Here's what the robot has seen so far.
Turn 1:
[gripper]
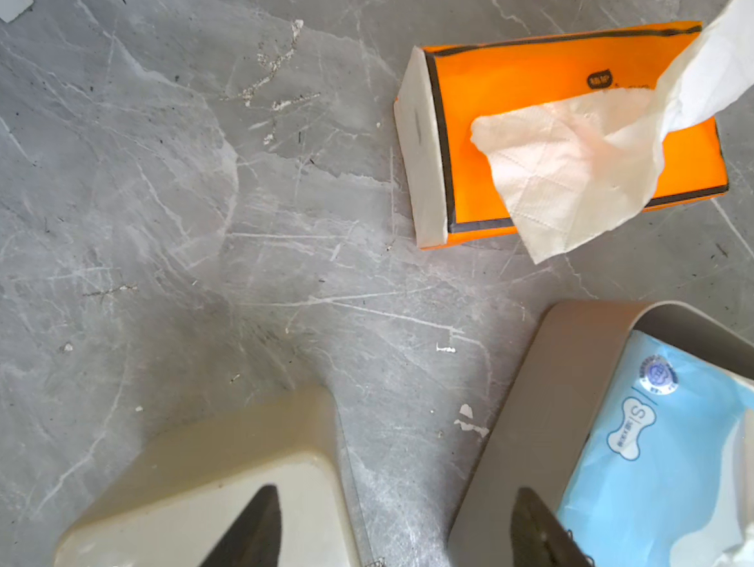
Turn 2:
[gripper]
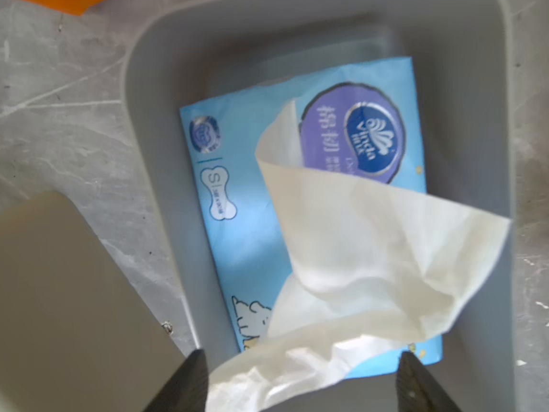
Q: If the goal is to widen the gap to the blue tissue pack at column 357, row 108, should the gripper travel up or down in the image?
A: down
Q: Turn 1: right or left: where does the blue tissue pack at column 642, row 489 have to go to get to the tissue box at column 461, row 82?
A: left
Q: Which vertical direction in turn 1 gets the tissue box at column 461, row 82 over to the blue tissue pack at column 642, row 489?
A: down
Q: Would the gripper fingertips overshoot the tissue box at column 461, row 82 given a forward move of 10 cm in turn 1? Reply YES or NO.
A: NO
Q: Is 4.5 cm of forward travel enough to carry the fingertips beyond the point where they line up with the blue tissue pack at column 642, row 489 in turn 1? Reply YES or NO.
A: NO
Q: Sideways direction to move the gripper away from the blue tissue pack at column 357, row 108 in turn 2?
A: left
